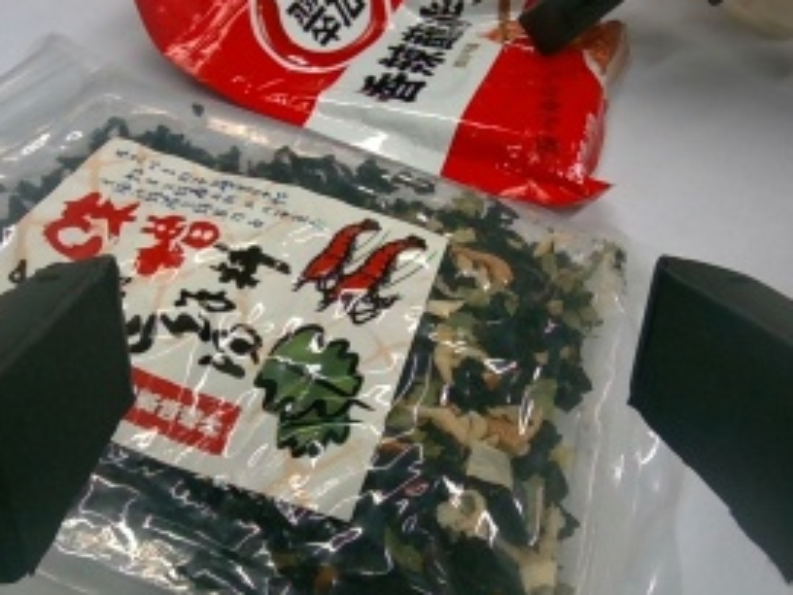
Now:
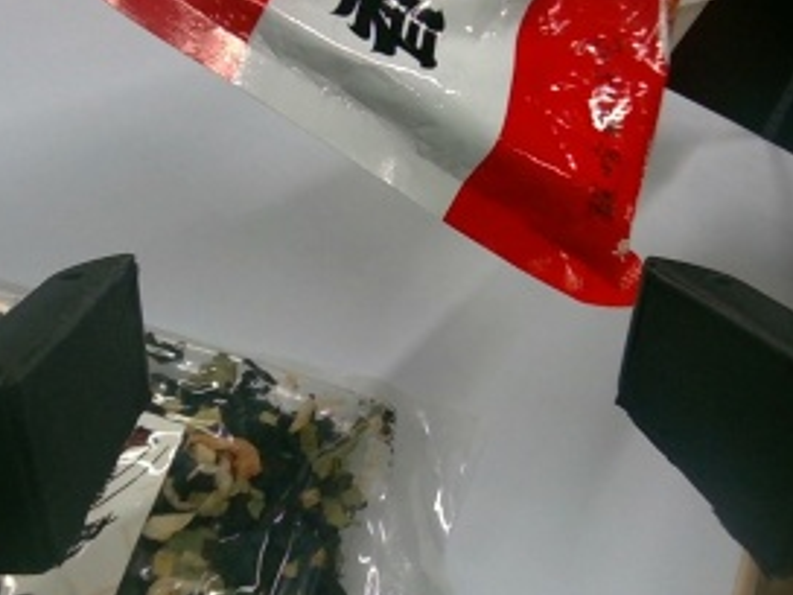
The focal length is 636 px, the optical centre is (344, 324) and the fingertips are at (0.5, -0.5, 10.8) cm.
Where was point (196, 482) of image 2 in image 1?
[461, 281]
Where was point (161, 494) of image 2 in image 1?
[434, 286]
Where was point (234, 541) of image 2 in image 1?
[497, 325]
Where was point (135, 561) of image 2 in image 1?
[422, 328]
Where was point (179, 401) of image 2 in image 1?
[438, 222]
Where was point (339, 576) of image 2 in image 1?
[583, 369]
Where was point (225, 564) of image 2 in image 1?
[492, 341]
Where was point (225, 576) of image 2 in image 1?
[492, 349]
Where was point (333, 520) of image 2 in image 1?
[575, 326]
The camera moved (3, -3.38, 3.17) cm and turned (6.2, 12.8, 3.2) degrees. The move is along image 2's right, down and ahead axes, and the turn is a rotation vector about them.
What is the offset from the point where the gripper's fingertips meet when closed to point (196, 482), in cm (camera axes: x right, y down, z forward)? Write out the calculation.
Match in image 1: (461, 281)
Lens distortion: small
Corrected for the turn = (461, 281) rotated by (-6.2, -12.8, -3.2) degrees = (317, 348)
Shift in y = 348 - 482 = -134 px
Pixels from centre = 348 - 324 = 24 px
Depth = (focal length * move down - pixels from centre * move ahead) / shift = (636 * (-3.38) - 24 * 3.17) / (-134) = (-2149.68 - 76.08) / (-134) = -2225.76 / (-134) = 16.6 cm
Right of the camera = (x - centre x) * depth / focal length = (196 - 344) * 16.6 / 636 = -3.9 cm
Down from the camera = (y - centre y) * depth / focal length = (482 - 324) * 16.6 / 636 = 4.1 cm
Offset = (right, down, depth) - fingertips = (-3.9, 4.1, 16.6) - (0.5, -0.5, 10.8) = (-4.4, 4.6, 5.8) cm
Would the fingertips close on that exact spot? no
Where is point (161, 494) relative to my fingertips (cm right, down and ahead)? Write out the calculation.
Match in image 1: (434, 286)
Lens distortion: small
Corrected for the turn = (434, 286) rotated by (-6.2, -12.8, -3.2) degrees = (291, 354)
Shift in y = 354 - 494 = -140 px
Pixels from centre = 354 - 324 = 30 px
Depth = (focal length * move down - pixels from centre * move ahead) / shift = (636 * (-3.38) - 30 * 3.17) / (-140) = (-2149.68 - 95.1) / (-140) = -2244.78 / (-140) = 16.0 cm
Right of the camera = (x - centre x) * depth / focal length = (161 - 344) * 16.0 / 636 = -4.6 cm
Down from the camera = (y - centre y) * depth / focal length = (494 - 324) * 16.0 / 636 = 4.3 cm
Offset = (right, down, depth) - fingertips = (-4.6, 4.3, 16.0) - (0.5, -0.5, 10.8) = (-5.1, 4.8, 5.2) cm
Would the fingertips close on that exact spot? no
